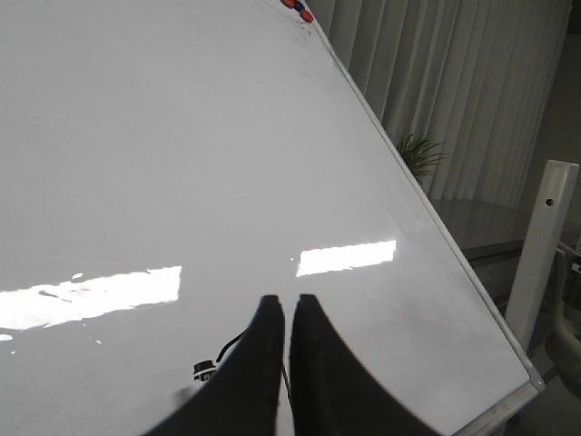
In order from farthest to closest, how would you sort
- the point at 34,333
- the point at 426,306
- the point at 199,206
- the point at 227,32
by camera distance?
the point at 227,32 > the point at 426,306 > the point at 199,206 > the point at 34,333

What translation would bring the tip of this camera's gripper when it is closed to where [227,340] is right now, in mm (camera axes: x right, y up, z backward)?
(-49, -77, -235)

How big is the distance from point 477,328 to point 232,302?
36.3 centimetres

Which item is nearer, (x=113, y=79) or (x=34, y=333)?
(x=34, y=333)

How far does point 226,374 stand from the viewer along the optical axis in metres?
0.08

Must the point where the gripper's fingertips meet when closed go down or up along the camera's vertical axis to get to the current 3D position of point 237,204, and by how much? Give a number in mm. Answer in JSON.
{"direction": "up", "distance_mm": 28}

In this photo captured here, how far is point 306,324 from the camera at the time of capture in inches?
3.74

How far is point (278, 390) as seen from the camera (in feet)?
0.24

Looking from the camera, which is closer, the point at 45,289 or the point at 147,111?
the point at 45,289

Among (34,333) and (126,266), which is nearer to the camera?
(34,333)

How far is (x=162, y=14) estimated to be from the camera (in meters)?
0.55

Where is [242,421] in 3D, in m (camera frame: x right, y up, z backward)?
(-0.007, -0.031, -0.063)

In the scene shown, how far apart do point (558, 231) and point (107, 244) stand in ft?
1.91

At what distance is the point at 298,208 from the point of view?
49.2 centimetres

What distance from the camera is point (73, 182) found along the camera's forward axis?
34.6cm

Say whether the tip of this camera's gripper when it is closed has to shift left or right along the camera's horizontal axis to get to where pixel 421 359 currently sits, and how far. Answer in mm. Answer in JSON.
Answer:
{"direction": "right", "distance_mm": 139}

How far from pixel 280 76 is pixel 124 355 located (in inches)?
17.59

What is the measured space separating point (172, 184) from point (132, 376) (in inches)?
6.62

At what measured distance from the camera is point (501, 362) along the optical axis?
56.9 centimetres

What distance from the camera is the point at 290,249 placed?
1.470ft

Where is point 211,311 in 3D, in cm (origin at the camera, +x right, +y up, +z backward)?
(-6.3, -8.8, -35.7)

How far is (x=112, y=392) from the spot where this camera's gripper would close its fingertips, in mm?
220

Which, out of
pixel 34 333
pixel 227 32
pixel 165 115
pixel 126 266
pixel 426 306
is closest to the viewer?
pixel 34 333

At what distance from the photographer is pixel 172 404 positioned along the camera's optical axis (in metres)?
0.30

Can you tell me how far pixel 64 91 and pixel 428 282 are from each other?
0.46 m

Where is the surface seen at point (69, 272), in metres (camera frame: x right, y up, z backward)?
(-0.151, -0.049, -0.308)

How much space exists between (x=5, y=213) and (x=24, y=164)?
43mm
